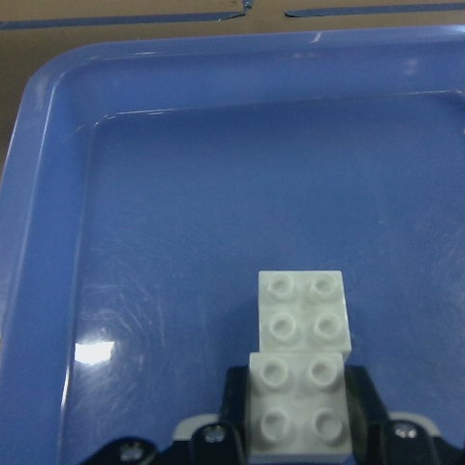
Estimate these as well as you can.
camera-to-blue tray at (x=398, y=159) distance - 24 centimeters.
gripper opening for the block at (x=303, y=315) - 3 centimeters.
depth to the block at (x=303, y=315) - 16 centimeters.
